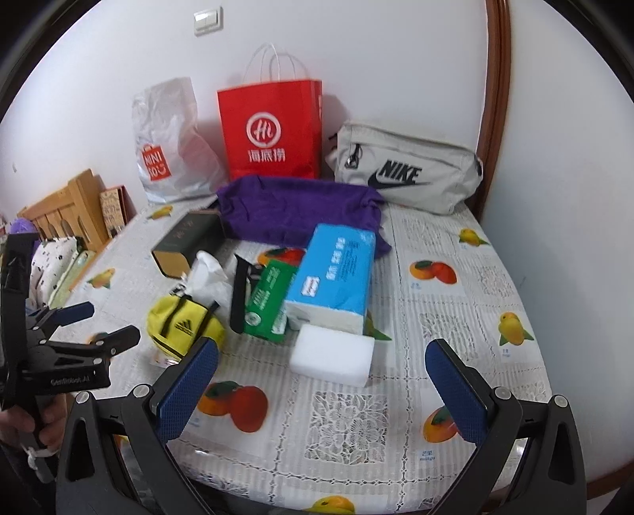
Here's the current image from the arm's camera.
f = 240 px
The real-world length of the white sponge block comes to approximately 79 millimeters.
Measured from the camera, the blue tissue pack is 262 millimeters away.
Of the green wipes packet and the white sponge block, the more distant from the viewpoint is the green wipes packet.
